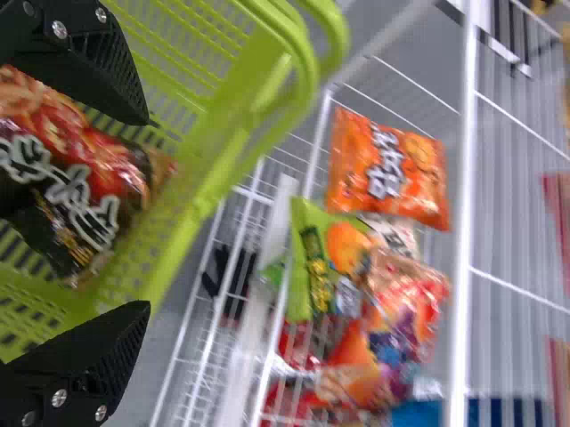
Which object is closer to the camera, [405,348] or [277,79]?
[277,79]

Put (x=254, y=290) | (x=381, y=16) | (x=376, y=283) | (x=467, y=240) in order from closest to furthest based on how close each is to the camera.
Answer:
1. (x=467, y=240)
2. (x=376, y=283)
3. (x=254, y=290)
4. (x=381, y=16)

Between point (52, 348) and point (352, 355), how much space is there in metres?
0.368

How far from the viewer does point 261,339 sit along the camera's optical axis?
0.735 m

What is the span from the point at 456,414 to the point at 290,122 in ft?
0.651

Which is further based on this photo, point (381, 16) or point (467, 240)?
point (381, 16)

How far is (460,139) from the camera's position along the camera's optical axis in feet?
0.933

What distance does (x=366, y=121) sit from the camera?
1.859 ft

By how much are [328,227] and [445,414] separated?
0.294 metres

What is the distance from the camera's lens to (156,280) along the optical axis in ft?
0.726

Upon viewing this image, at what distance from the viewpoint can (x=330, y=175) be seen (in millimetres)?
542

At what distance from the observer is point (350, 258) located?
476 millimetres

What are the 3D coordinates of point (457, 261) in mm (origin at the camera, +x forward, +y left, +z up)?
(246, -118, -36)

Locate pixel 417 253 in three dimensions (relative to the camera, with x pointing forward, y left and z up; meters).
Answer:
(0.556, -0.203, -0.066)

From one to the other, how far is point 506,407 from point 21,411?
1.326 feet

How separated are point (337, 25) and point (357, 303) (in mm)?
365

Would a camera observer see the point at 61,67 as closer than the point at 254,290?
Yes

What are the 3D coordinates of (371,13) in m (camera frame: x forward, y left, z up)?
(1.895, -0.451, 1.080)

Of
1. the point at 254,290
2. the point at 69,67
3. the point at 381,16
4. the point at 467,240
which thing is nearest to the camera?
the point at 69,67

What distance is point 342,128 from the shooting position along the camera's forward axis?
550mm

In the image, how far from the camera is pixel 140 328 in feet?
0.475

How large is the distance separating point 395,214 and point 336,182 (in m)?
0.119

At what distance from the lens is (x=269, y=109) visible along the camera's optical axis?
0.255 m
